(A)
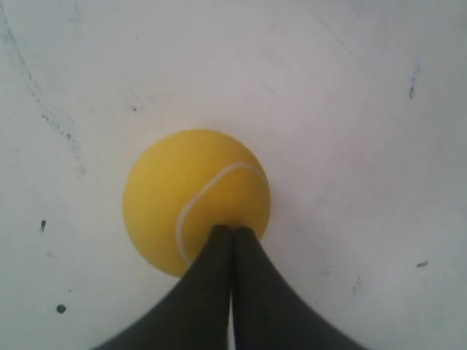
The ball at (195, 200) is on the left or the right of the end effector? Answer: Left.
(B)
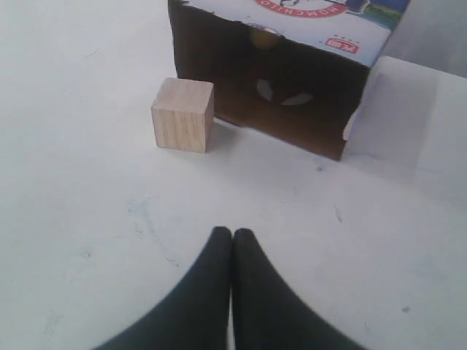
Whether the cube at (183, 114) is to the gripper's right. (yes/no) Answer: No.
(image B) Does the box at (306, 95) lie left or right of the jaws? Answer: Right.
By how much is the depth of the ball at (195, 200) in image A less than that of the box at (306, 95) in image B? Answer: 0.381 m.
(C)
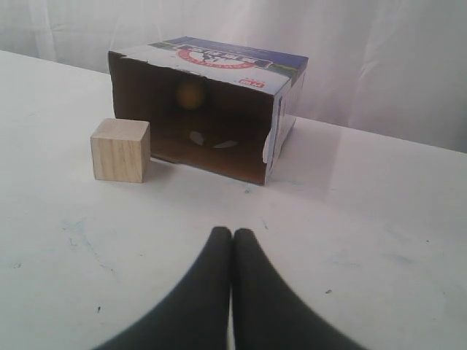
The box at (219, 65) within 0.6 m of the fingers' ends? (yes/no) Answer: Yes.
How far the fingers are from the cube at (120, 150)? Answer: 0.353 m.
